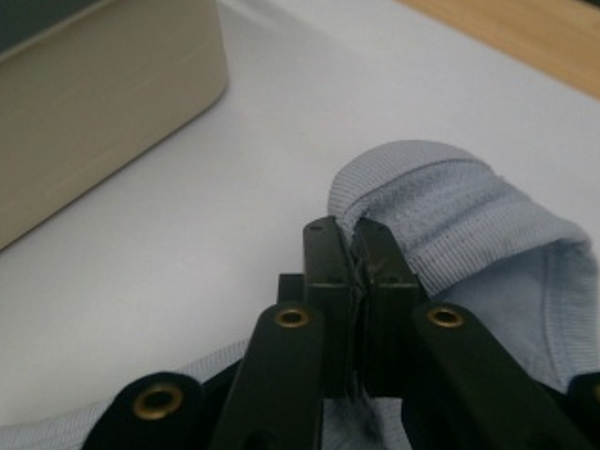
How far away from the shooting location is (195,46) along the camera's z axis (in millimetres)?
173

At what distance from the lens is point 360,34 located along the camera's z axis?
0.741ft

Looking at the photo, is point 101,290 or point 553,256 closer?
point 553,256

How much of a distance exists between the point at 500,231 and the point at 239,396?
0.269ft

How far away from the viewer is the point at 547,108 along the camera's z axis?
0.191m

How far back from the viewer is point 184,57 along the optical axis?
172 millimetres

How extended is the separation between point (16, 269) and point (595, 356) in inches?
8.31

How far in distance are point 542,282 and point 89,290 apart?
0.165 meters

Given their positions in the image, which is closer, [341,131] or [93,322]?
[93,322]

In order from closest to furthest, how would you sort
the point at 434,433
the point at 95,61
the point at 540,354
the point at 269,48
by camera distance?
the point at 434,433 → the point at 540,354 → the point at 95,61 → the point at 269,48

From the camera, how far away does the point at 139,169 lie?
19.1cm

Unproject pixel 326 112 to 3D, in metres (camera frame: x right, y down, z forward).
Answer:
(0.013, -0.055, 0.199)

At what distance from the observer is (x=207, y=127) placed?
0.656ft

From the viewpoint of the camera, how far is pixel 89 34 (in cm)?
13.7

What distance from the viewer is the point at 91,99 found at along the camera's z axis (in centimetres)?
15.3

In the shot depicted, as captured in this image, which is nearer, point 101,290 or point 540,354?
point 540,354

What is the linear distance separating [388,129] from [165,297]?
0.403 feet

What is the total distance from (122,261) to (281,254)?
0.213ft

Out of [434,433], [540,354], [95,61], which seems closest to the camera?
[434,433]

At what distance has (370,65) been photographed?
21.4 centimetres

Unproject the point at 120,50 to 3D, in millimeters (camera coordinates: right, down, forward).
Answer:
(-64, -63, 148)

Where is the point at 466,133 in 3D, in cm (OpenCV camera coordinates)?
(7.7, -4.2, 18.7)

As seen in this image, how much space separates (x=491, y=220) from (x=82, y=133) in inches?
5.87
